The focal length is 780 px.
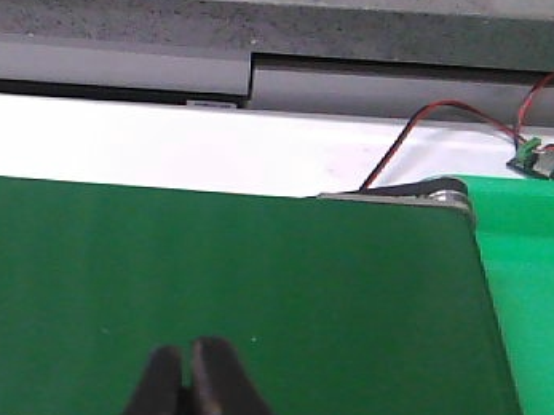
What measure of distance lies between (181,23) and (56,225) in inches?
8.17

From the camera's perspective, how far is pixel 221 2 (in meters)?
0.521

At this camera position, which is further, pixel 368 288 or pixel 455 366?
pixel 368 288

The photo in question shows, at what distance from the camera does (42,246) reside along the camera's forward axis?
368 millimetres

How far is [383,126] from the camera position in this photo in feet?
1.912

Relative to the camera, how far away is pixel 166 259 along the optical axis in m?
0.369

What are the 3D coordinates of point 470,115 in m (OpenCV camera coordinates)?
(0.140, -0.067, 0.596)

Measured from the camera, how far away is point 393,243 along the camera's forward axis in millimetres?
392

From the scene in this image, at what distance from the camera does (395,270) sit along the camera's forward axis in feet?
1.240

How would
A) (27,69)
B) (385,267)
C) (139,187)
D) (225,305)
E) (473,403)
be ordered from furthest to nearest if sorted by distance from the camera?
(27,69) > (139,187) > (385,267) > (225,305) > (473,403)

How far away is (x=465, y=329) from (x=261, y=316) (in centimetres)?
8.8

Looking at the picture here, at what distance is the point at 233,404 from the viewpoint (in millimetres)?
92

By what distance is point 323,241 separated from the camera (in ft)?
1.272

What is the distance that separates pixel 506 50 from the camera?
543 mm

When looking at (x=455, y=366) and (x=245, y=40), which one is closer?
(x=455, y=366)

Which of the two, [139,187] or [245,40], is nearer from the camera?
[139,187]

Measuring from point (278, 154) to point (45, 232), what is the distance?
21.4cm

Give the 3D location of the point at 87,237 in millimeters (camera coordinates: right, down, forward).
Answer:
(-92, 15, 375)

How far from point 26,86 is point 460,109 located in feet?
1.067

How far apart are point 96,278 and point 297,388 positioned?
10.5 centimetres

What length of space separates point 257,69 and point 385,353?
0.295 m

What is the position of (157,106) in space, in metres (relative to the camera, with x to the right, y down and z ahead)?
(-0.090, -0.076, 0.583)

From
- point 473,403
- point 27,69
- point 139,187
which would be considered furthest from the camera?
point 27,69
